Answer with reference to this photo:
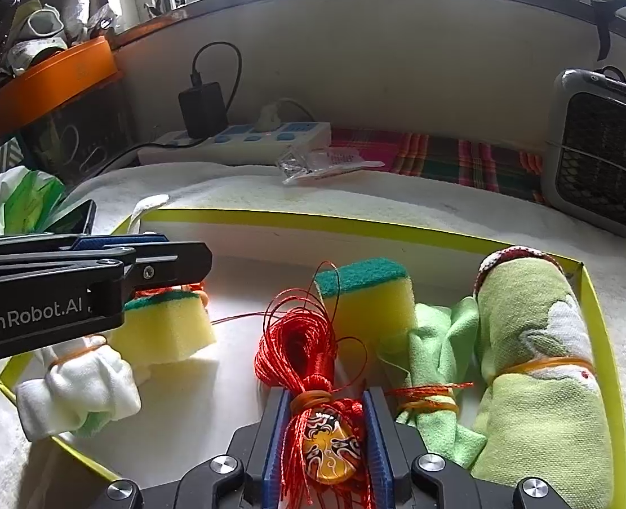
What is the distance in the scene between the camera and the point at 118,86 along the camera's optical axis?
49.4 cm

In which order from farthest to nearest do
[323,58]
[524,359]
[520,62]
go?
[323,58] > [520,62] > [524,359]

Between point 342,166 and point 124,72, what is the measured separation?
490mm

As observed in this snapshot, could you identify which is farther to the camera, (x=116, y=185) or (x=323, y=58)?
(x=323, y=58)

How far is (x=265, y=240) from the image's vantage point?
200 mm

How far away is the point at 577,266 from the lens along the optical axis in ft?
0.45

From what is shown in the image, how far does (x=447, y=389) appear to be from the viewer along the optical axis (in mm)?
110

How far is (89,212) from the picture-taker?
283 mm

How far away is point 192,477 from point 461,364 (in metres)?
0.11

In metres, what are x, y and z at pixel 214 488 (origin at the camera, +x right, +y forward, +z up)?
(-0.023, 0.062, -0.051)

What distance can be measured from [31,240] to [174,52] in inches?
18.26

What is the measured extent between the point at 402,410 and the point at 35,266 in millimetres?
130

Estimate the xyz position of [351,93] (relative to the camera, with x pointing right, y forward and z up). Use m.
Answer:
(0.047, 0.414, 0.210)

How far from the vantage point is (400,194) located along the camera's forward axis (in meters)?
0.27

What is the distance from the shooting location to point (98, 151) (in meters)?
0.50

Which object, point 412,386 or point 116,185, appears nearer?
point 412,386

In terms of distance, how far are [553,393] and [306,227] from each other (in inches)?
5.58

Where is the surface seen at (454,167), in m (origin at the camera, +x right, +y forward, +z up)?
(0.141, 0.325, 0.092)

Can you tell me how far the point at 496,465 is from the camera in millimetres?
76

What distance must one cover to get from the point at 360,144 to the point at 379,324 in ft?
0.97

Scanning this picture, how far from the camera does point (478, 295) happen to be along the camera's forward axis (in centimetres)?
13.7

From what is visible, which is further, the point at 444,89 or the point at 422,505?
the point at 444,89

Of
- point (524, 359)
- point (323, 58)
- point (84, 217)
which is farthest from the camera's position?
point (323, 58)
